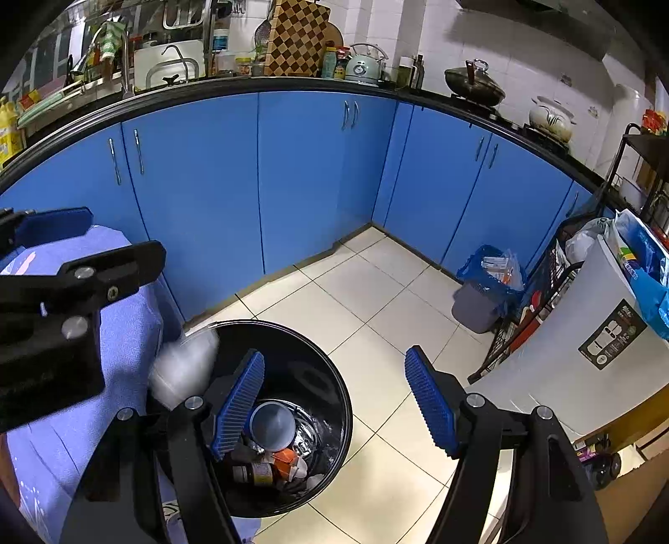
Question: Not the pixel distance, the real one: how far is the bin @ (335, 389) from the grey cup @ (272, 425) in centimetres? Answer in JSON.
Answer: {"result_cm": 18.7}

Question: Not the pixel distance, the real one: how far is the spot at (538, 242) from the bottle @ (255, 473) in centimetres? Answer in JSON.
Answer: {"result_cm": 115.4}

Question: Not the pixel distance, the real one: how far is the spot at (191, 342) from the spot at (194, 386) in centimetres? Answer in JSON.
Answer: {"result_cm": 7.0}

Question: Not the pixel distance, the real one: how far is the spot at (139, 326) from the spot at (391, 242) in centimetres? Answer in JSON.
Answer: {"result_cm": 130.3}

